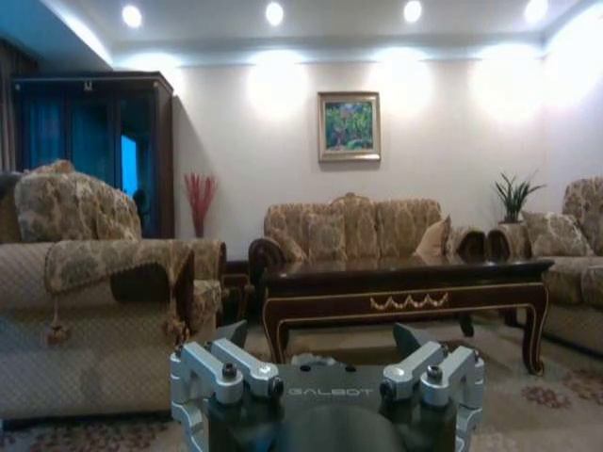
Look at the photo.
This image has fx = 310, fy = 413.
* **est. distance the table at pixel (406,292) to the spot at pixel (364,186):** 2.20 metres
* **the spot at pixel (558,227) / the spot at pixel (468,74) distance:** 2.05 metres
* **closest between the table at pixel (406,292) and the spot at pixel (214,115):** The table at pixel (406,292)
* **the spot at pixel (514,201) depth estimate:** 3.57 metres
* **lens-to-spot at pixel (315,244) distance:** 3.28 metres
